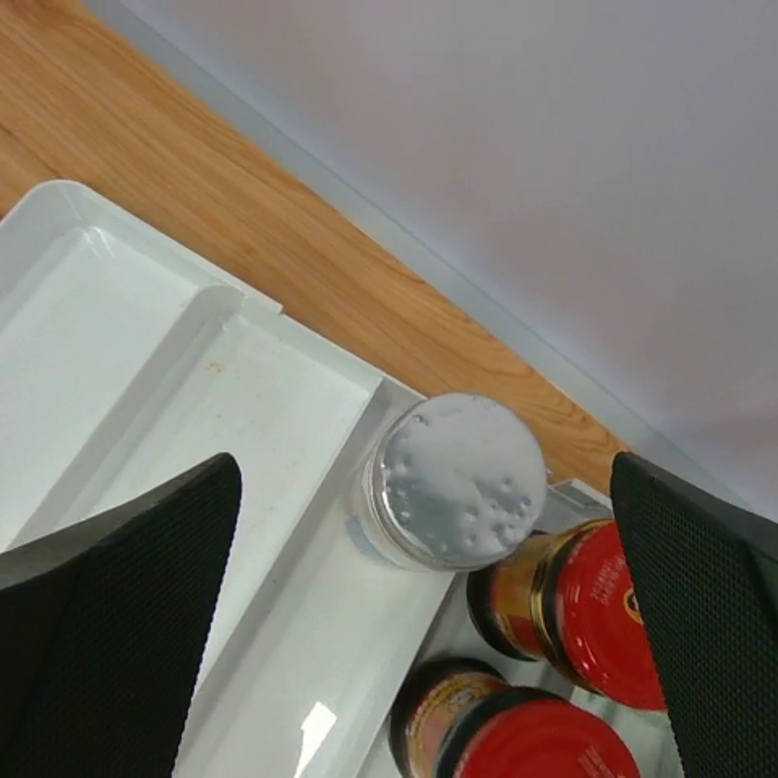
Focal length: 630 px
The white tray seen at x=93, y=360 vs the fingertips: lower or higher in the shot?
In the shot, the white tray seen at x=93, y=360 appears higher than the fingertips.
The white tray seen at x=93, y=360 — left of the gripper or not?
Yes.
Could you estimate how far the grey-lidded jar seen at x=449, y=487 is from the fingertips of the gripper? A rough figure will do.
roughly 0.05 metres
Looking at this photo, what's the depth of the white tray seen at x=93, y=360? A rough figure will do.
0.33 metres, roughly.
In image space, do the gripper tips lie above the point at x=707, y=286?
No.
